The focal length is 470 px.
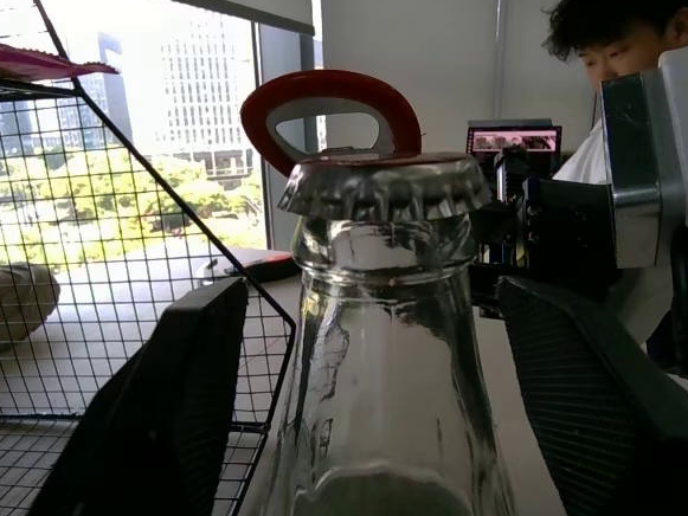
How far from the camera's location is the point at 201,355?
7.4 centimetres

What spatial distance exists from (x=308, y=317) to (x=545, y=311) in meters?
0.042

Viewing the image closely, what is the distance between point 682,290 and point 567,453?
5.6cm

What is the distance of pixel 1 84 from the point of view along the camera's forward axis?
0.188 metres

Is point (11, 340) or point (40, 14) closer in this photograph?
point (40, 14)

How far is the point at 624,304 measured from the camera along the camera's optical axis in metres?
0.132

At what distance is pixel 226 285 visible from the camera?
91mm

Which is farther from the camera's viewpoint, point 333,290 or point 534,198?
point 534,198

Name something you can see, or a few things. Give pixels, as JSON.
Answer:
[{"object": "person", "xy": [622, 36]}]

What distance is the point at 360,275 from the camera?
0.085 m

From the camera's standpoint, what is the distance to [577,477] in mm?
71

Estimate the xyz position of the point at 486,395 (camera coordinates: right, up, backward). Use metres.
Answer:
(0.024, -0.024, -0.082)

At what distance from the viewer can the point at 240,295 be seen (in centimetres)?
9.6

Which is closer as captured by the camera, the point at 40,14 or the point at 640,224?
the point at 640,224

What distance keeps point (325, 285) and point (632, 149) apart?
0.245ft

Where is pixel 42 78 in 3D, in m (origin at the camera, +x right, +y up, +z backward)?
(-0.130, 0.077, -0.197)

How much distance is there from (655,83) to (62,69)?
0.214 m

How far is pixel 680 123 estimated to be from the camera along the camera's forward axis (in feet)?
0.327
